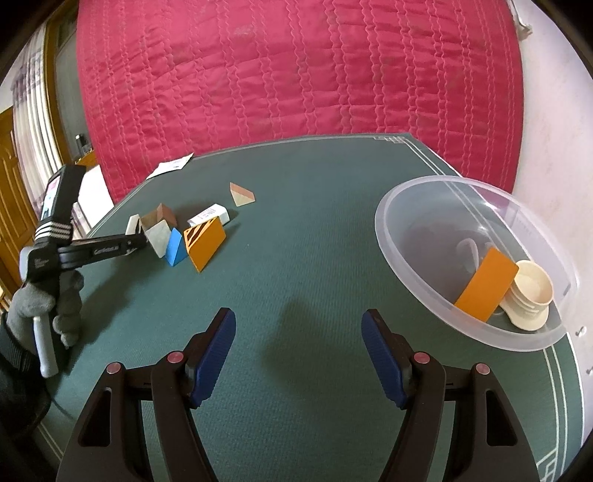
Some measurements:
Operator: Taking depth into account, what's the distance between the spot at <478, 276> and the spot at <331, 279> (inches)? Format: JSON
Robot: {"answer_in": 4.7}
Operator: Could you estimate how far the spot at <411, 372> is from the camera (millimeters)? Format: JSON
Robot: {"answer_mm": 65}
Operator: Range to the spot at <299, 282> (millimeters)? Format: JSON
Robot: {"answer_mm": 189}
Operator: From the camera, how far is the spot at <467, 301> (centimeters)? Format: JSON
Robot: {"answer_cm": 12.8}
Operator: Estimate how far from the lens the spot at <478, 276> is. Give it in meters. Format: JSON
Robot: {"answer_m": 0.125}
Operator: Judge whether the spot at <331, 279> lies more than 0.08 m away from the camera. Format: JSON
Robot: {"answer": true}
